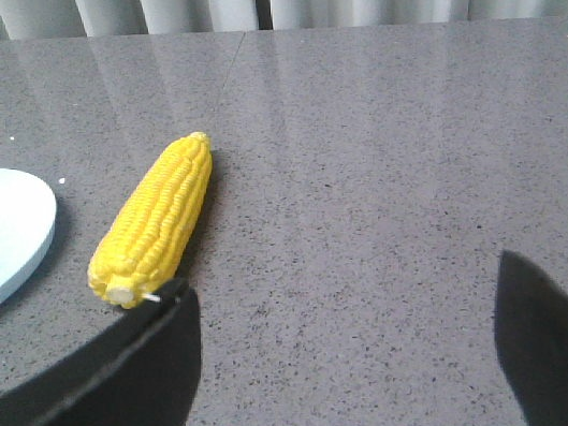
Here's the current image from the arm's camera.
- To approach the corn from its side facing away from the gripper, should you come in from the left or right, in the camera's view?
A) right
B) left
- B
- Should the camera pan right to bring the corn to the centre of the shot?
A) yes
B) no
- B
